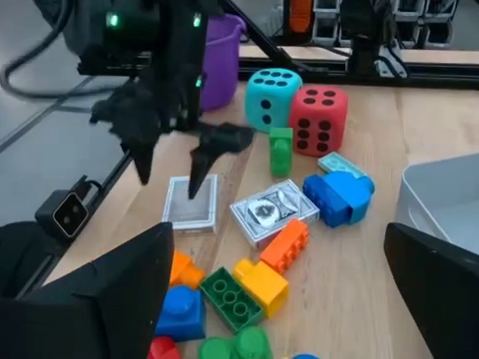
Which object has less sideways clearance from the picture's right border, the green brick at (239, 310) or the blue brick at (332, 205)?
A: the blue brick B: the green brick
A
Which half, top or bottom, does the red die at (319, 103) occupy after the frame is given a three-quarter turn clockwise?
A: bottom B: top
B
If the green brick at (239, 310) is dragged toward the red die at (319, 103), which side of the green brick at (239, 310) leads, left or right?
A: right B: left
A
Does the left half of the photo contain less or more of the blue brick at (332, 205) than the right half?
A: less B: more
A
